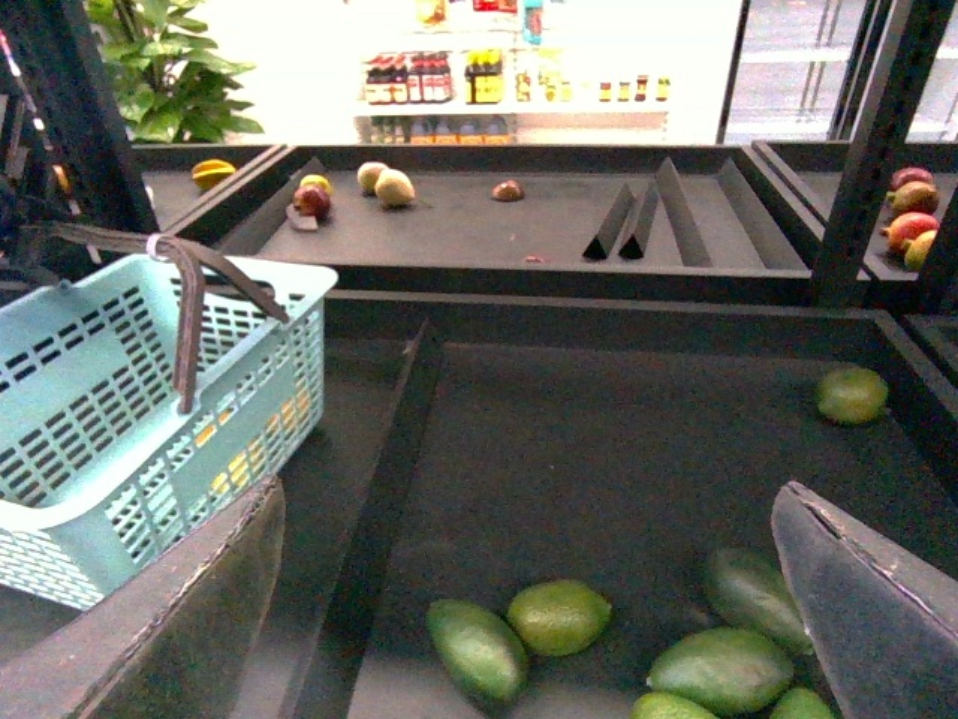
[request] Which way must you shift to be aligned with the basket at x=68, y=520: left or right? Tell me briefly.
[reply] Left, that's it.
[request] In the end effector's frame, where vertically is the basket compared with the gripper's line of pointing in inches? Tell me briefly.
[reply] Moving 8.0 in down aligns it.
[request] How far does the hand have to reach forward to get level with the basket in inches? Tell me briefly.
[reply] 7.9 in ahead.
